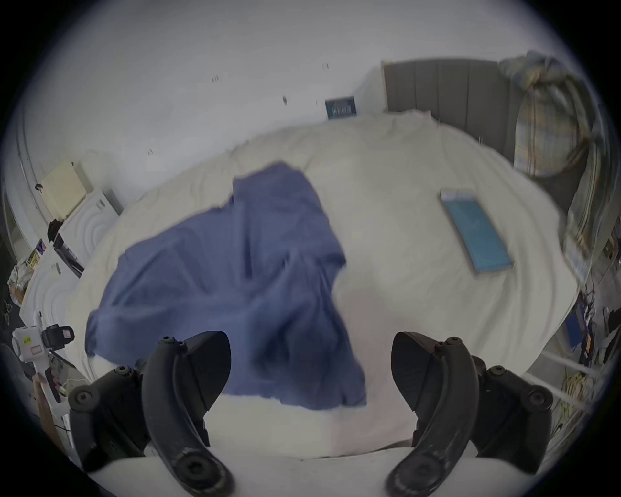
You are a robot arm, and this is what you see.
Query: By how much does the camera's distance to point (181, 282) exceed its distance to point (341, 315)?
a) 0.117 m b) 0.071 m c) 0.043 m
Result: b
